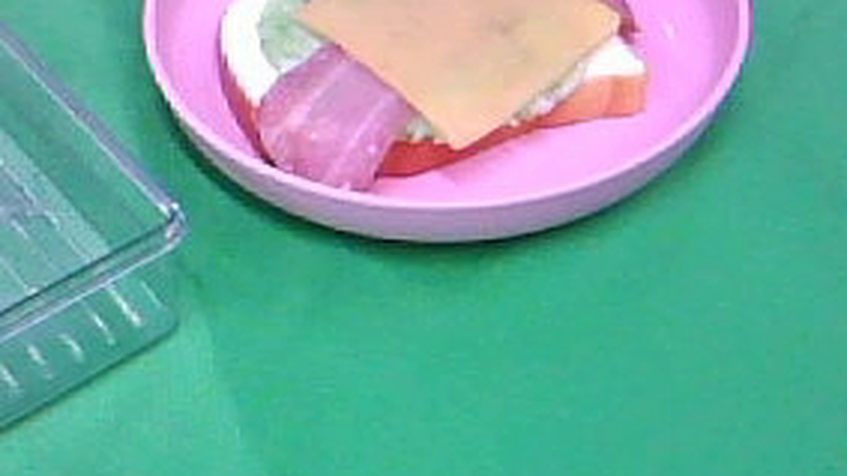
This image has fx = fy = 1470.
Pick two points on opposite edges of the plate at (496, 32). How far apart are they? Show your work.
Physical size: about 20.8 cm
Endpoints: (145, 32), (749, 32)
Apparent size = 749 - 145 = 604 px
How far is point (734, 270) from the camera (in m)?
0.47
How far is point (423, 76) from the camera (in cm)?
49.0
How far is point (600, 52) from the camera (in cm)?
50.5
